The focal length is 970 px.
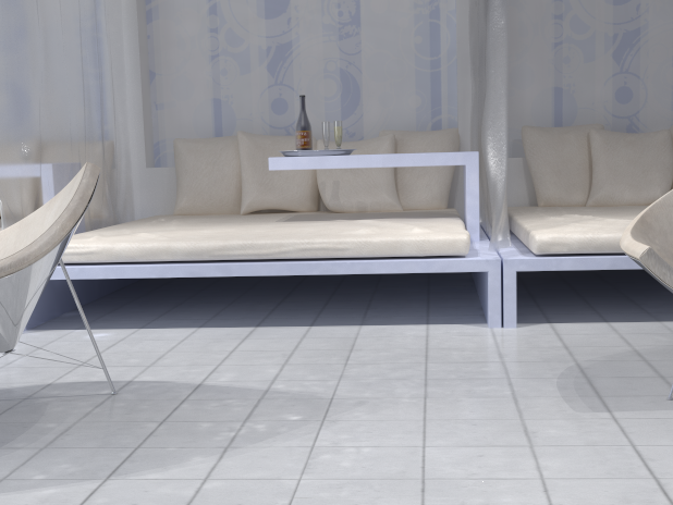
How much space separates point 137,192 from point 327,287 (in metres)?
1.56

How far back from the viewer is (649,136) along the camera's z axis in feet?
19.2

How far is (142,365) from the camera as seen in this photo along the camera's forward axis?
361cm

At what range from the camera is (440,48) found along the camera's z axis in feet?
20.3

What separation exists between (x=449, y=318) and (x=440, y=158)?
0.90m

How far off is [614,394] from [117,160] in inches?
153

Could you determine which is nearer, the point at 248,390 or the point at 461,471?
the point at 461,471

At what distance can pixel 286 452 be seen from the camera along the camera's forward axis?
98.1 inches

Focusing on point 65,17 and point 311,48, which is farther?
point 311,48

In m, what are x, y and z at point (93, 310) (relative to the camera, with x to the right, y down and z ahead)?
(-1.24, 0.30, 4.96)

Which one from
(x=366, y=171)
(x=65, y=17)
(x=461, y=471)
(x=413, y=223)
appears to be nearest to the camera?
(x=461, y=471)

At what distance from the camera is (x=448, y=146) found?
19.6 ft

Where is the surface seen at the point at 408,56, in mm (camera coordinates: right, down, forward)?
(464, -1256, 6217)

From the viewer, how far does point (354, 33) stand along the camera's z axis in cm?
624

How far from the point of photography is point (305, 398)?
119 inches

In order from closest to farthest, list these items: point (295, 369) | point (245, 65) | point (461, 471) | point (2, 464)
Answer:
1. point (461, 471)
2. point (2, 464)
3. point (295, 369)
4. point (245, 65)

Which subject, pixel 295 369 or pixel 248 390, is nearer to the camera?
pixel 248 390

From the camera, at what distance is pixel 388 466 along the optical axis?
7.71 ft

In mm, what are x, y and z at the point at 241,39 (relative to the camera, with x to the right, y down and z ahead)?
(-615, -1374, 6311)

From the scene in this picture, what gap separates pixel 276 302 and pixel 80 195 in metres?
2.20

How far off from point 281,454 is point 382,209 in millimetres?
3496

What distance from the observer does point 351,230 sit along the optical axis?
178 inches

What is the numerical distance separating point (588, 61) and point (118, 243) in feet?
11.0
